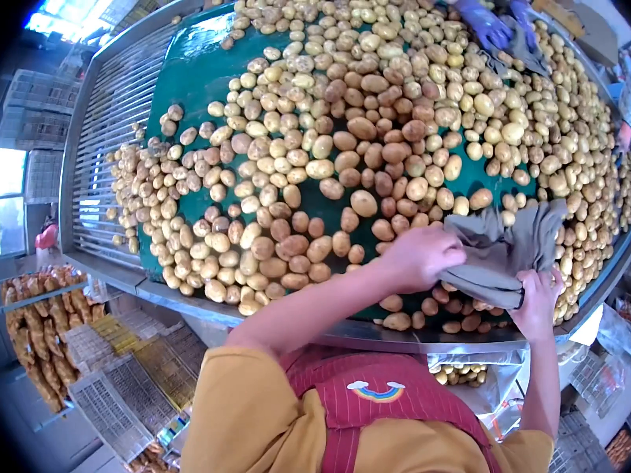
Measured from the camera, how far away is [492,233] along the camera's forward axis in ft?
1.275

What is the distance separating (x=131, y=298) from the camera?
78.72 inches

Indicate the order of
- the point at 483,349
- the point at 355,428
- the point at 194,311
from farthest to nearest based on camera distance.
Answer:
the point at 194,311
the point at 483,349
the point at 355,428

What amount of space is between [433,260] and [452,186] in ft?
0.738

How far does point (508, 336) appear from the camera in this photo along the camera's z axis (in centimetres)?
39.6

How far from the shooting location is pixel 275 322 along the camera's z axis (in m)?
0.314

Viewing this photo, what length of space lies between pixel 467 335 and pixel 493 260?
0.171m

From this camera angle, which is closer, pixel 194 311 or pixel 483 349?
pixel 483 349

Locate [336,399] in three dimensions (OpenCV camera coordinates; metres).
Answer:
(0.019, 0.165, 0.203)

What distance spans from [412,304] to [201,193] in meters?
0.533

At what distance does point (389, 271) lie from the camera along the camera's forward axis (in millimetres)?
310

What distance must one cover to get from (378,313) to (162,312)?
206.2cm

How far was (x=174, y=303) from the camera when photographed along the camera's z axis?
48.2 centimetres

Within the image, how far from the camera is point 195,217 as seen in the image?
54.5cm

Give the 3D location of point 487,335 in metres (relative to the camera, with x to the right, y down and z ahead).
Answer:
(0.382, 0.223, 0.407)

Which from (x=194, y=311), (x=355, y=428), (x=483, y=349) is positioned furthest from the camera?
(x=194, y=311)

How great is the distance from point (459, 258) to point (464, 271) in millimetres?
24

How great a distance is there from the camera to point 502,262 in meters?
0.391

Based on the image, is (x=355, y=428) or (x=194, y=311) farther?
(x=194, y=311)

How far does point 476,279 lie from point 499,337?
25.7cm

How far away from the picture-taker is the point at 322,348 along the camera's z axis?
1.584 ft

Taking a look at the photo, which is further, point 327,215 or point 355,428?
point 327,215

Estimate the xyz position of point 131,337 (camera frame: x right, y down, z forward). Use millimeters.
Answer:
(-1569, 835, 1474)
